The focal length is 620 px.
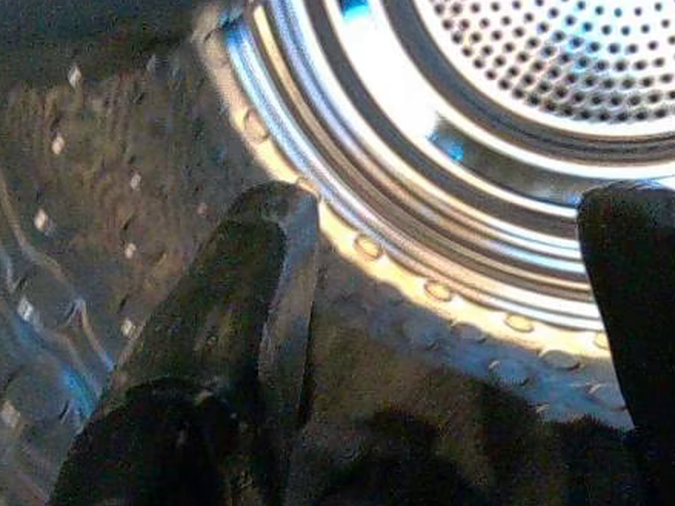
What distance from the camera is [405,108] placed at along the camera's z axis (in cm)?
50.0

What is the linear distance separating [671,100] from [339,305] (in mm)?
290

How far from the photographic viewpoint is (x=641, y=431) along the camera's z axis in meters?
0.079

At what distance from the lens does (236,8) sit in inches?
18.29

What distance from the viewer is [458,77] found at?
494 millimetres

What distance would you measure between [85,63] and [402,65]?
0.820ft

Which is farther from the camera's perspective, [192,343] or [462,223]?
[462,223]

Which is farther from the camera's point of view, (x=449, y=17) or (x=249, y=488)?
(x=449, y=17)

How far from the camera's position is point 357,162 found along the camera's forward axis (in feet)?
1.622

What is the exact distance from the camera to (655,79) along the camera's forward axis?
0.447 meters

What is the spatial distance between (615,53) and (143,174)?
35.1cm

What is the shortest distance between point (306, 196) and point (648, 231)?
45 mm

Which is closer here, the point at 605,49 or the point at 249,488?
the point at 249,488

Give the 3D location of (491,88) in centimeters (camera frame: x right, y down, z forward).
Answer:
(12.4, -13.2, 48.9)

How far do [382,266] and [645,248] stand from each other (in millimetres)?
396

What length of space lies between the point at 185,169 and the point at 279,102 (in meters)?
0.105

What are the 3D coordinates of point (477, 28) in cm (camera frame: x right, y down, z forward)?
(10.9, -17.4, 47.1)

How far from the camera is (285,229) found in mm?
75

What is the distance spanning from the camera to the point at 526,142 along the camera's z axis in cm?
48.8

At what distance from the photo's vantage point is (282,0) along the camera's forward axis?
18.73 inches

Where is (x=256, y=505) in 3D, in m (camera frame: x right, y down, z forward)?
(-0.008, 0.026, 0.066)
